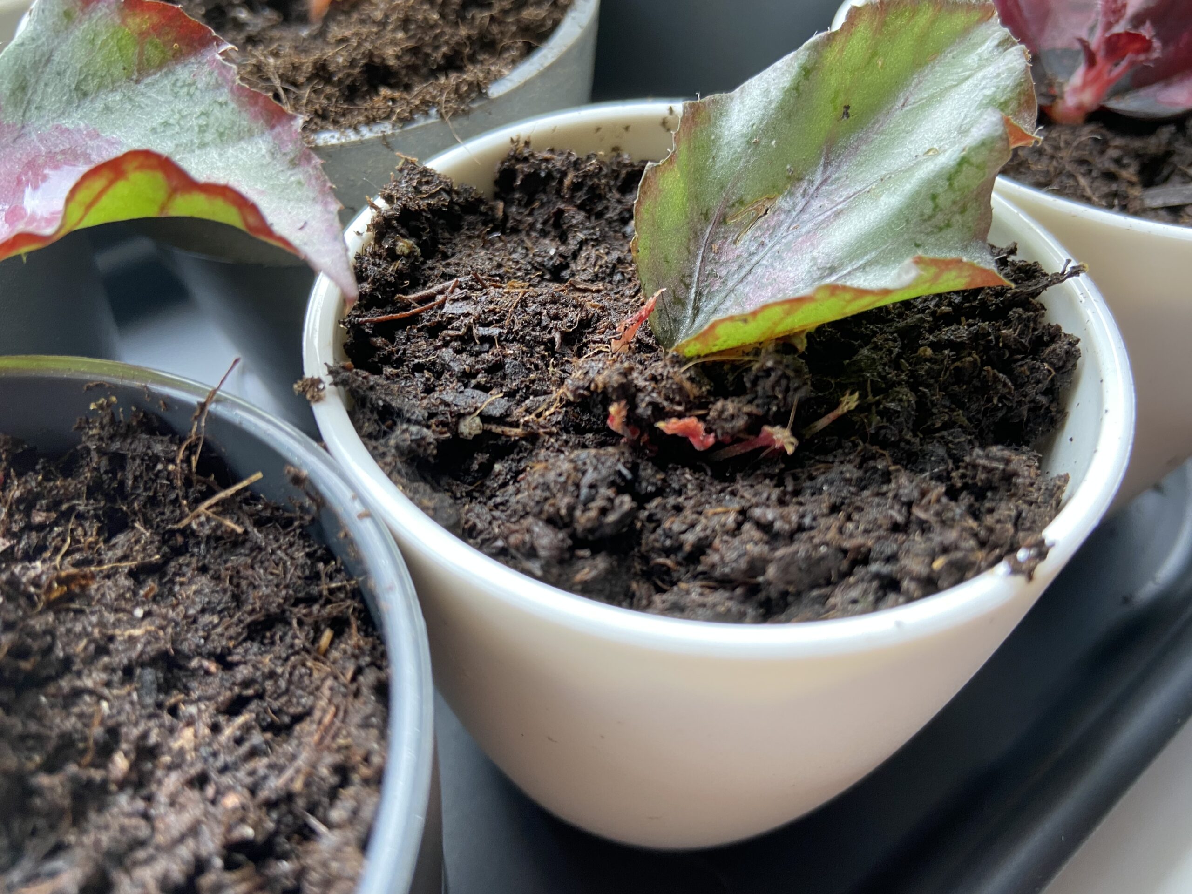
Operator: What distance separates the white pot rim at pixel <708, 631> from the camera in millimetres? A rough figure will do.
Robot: That's 108mm.
